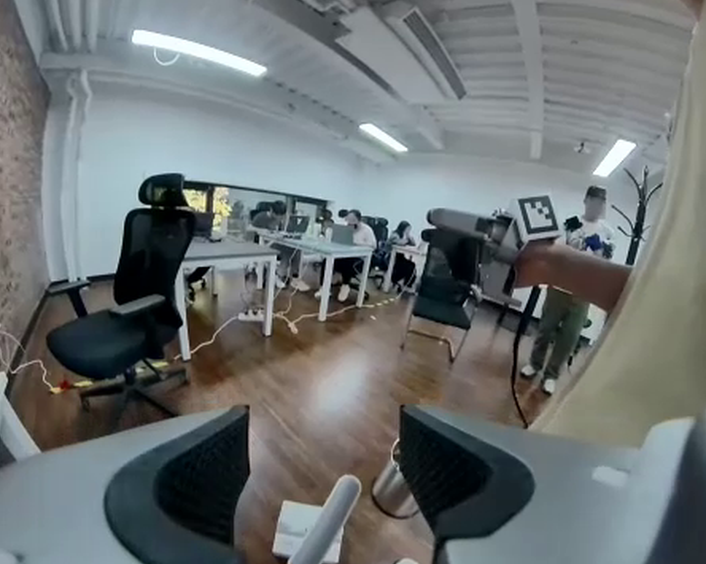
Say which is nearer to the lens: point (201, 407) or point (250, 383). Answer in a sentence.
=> From the camera's viewpoint, the closer of point (201, 407) and point (250, 383) is point (201, 407).
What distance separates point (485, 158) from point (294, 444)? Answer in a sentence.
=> Taking depth into account, point (485, 158) and point (294, 444) are 4.84 meters apart.
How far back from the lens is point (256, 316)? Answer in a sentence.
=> Looking through the camera, point (256, 316) is about 2.15 meters away.
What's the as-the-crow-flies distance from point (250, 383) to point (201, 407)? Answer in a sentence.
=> As the crow flies, point (250, 383) to point (201, 407) is 0.34 meters.
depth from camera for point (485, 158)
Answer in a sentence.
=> Point (485, 158) is at a depth of 3.79 meters.
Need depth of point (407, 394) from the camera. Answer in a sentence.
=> Relative to the camera, point (407, 394) sits at a depth of 1.55 meters.
